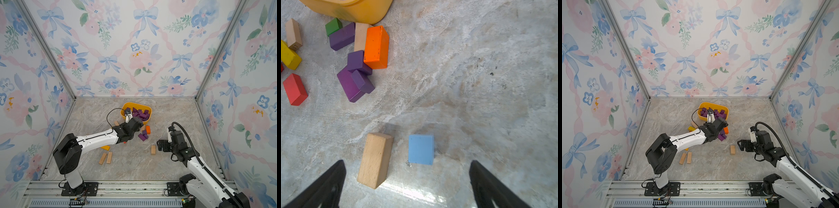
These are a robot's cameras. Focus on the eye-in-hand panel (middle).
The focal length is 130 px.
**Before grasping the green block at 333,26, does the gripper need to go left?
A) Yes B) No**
A)

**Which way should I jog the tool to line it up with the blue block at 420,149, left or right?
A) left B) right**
B)

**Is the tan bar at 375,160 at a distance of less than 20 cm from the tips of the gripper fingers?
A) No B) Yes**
B)

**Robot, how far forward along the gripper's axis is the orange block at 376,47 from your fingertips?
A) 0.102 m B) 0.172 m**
B)

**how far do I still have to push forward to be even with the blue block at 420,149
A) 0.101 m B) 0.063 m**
B)

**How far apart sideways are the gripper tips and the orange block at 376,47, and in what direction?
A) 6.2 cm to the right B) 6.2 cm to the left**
B)

